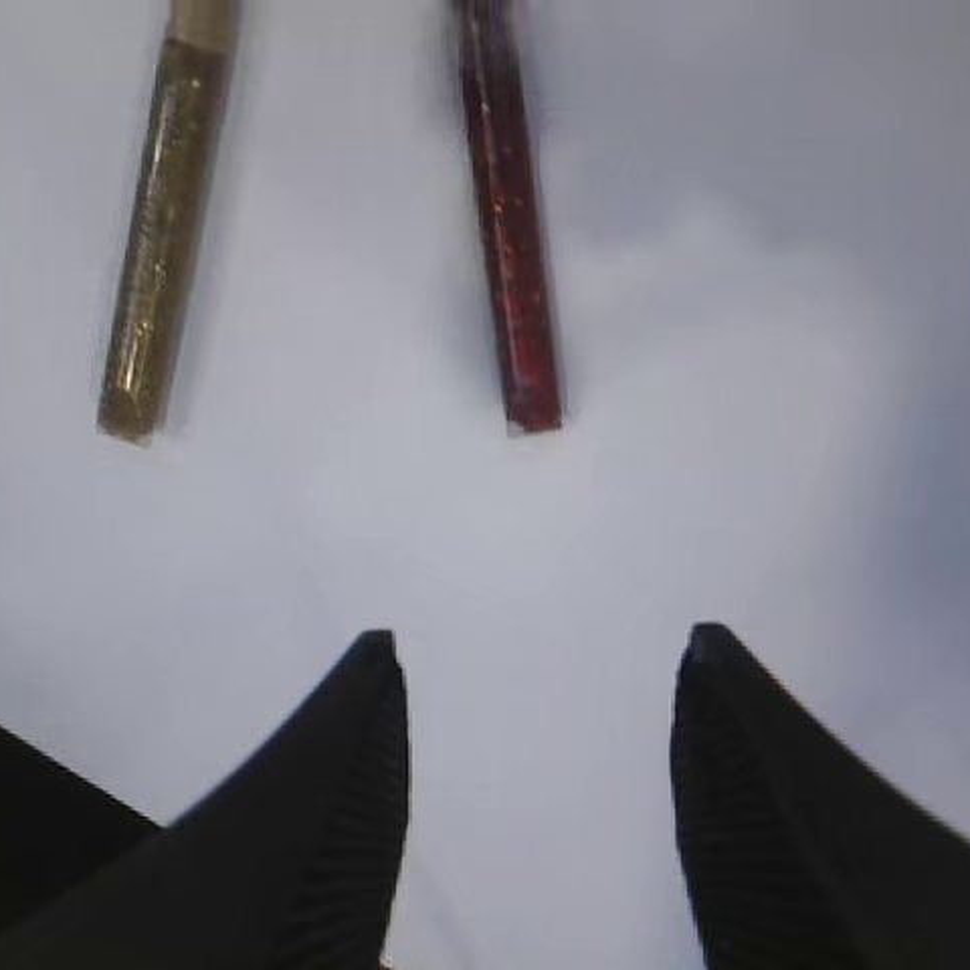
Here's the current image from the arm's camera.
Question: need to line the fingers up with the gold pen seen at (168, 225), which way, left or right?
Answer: left

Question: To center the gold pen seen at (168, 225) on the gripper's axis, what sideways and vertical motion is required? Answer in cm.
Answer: left: 8.4; up: 2.3

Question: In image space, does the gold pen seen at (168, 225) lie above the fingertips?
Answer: yes

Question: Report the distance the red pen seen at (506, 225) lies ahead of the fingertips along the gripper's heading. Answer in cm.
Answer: 13.1

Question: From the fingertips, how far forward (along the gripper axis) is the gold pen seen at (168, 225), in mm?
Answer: 141

